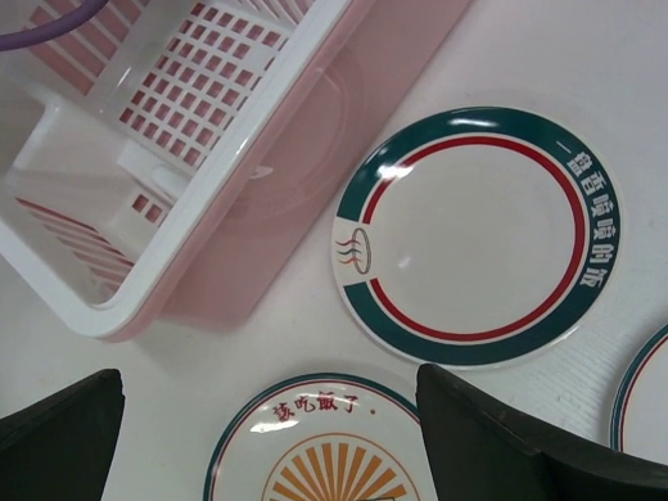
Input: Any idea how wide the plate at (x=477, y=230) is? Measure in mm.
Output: 176 millimeters
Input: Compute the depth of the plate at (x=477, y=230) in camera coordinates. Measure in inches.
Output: 13.3 inches
